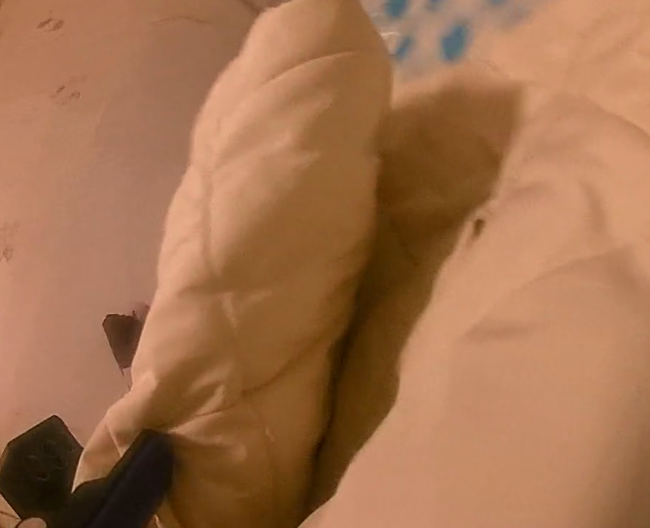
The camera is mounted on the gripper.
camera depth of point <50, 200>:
107 centimeters
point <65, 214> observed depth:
107 centimeters
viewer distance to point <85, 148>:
113 centimeters
